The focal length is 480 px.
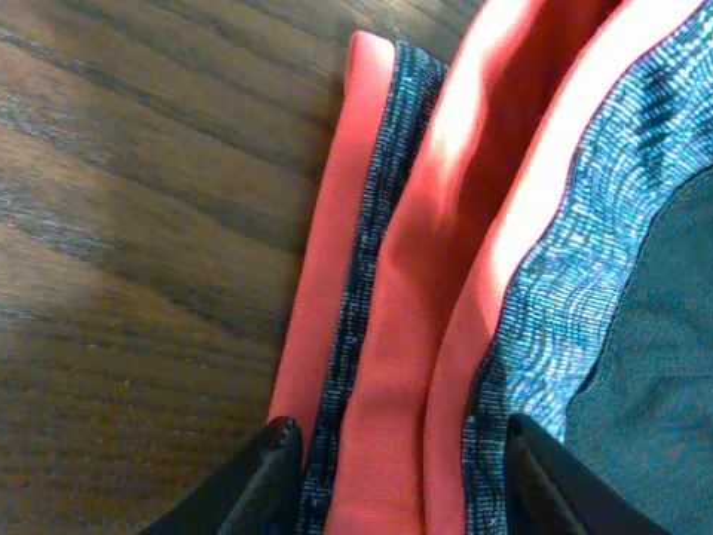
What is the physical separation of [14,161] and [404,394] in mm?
82

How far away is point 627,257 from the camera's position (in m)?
0.103

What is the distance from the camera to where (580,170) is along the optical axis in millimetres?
84

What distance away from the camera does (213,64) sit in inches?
4.00

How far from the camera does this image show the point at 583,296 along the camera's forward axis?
100 millimetres

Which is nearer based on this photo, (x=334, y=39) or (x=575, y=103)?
(x=575, y=103)

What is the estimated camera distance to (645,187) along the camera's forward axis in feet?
0.314

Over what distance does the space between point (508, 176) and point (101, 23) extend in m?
0.086

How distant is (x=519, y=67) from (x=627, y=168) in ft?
0.101

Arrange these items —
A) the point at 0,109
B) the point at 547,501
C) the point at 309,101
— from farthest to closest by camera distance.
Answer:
1. the point at 309,101
2. the point at 0,109
3. the point at 547,501

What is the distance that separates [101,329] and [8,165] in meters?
0.032

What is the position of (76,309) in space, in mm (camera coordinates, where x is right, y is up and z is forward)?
(-49, -8, 89)

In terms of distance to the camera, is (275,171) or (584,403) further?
(584,403)

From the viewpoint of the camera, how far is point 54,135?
0.089m

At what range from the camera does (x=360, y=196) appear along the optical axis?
0.347ft

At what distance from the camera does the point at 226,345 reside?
0.099 m

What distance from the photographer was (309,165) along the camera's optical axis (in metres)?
0.109

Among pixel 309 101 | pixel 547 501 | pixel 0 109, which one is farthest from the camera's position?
pixel 309 101

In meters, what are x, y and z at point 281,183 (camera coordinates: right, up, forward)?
(-0.016, 0.018, 0.106)

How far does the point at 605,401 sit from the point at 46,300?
0.137m

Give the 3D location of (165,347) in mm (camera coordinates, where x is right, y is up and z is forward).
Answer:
(-36, -15, 94)

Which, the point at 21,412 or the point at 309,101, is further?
the point at 309,101

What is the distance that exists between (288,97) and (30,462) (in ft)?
0.276
